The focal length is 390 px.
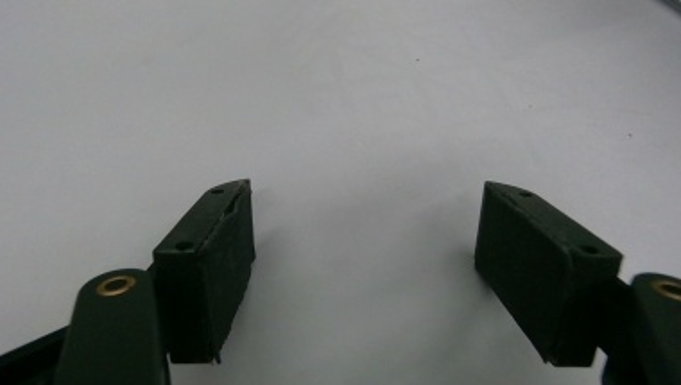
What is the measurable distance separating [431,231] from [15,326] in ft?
0.38

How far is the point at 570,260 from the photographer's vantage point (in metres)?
0.06

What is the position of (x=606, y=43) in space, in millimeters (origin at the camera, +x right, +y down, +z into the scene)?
(104, -58, 154)

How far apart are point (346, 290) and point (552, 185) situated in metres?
0.07

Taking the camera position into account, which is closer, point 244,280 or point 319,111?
point 244,280

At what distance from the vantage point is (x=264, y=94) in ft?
0.45

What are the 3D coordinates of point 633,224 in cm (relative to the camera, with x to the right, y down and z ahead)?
(8.6, 0.9, 11.6)

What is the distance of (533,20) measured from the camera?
6.30 inches

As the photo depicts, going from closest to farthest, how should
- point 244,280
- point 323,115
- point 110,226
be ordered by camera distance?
point 244,280
point 110,226
point 323,115

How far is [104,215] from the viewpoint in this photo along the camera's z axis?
11.4 centimetres

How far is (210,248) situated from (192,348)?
0.02 m

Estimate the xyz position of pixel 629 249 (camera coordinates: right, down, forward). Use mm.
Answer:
(82, 16, 112)

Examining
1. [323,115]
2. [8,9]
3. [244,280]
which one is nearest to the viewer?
[244,280]

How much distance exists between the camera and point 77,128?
0.13 m

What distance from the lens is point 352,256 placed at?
0.11 m

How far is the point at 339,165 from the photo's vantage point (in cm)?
12.4

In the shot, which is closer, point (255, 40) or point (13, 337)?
point (13, 337)

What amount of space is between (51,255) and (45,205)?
0.056 feet

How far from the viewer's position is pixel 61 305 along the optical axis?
102 millimetres

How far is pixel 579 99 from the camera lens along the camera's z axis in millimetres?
140

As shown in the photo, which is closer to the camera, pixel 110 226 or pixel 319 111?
pixel 110 226

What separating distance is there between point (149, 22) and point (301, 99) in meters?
0.08

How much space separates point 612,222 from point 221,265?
111 mm
